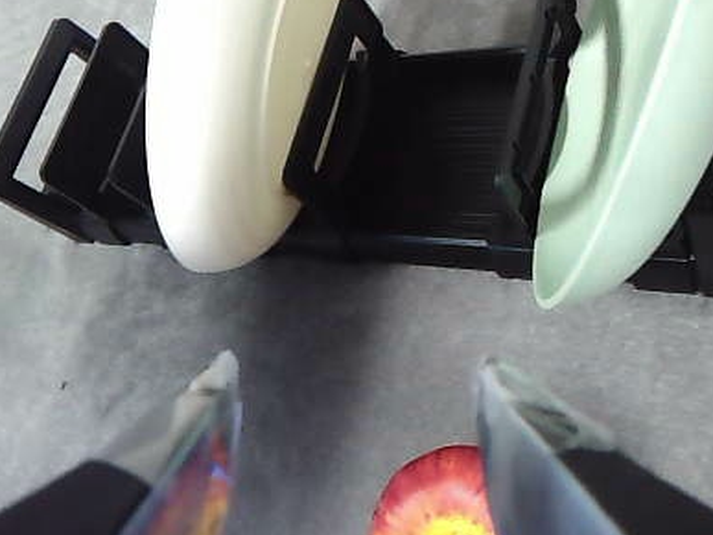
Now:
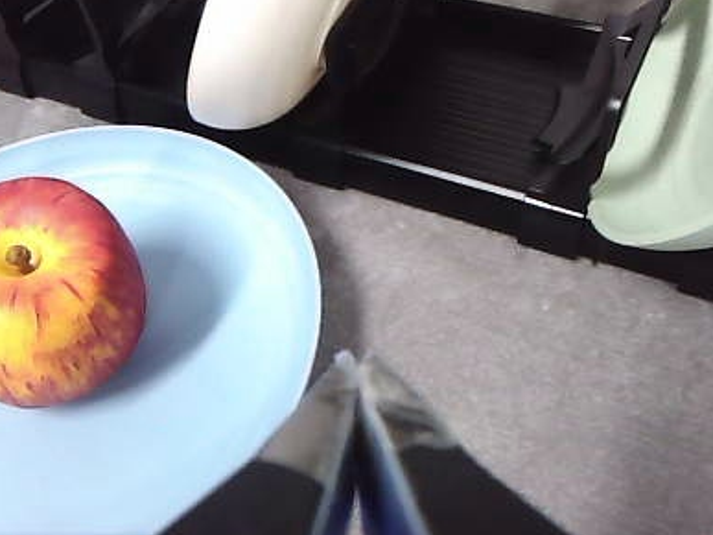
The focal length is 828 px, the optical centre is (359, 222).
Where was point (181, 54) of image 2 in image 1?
hidden
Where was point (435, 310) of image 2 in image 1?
[447, 355]
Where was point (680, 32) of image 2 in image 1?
[599, 34]
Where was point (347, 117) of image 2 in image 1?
[341, 206]
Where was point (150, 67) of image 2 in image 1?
hidden
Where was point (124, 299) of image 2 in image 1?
hidden
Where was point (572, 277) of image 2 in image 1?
hidden
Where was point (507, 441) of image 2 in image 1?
hidden
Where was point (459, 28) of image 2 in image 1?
[423, 80]
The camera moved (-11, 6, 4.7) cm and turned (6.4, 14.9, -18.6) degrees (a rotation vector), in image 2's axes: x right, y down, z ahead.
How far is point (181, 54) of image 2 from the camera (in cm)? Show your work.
Same point in image 1: hidden, so can't triangulate
Depth by eye ≈ 39.7 cm
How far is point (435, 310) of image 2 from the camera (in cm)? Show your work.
Same point in image 1: (447, 355)
Lens distortion: small
Corrected for the turn = (447, 355) rotated by (-6.4, -14.9, 18.6) degrees = (169, 440)
Disparity in x = 169 - 435 = -266 px
Pixels from centre = 169 - 359 = -190 px
Depth = (focal length * move right - pixels from centre * move ahead) / disparity = (828 * (-11) - (-190) * 4.7) / (-266) = (-9108 - (-893)) / (-266) = -8215 / (-266) = 30.9 cm
